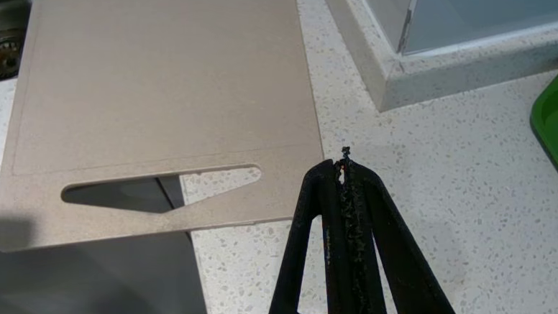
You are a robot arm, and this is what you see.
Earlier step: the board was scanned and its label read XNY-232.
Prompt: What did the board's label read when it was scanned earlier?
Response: The board's label read XNY-232.

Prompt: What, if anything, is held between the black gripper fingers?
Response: The gripper isn't holding any object.

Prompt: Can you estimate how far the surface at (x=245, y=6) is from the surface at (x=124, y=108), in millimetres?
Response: approximately 143 mm

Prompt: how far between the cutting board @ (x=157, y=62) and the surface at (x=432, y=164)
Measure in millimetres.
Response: approximately 242 mm

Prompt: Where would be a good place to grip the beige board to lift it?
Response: By the cut-out handle slot

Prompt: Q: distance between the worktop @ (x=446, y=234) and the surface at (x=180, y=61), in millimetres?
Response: approximately 256 mm

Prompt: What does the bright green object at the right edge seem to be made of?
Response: Plastic, by the look of it

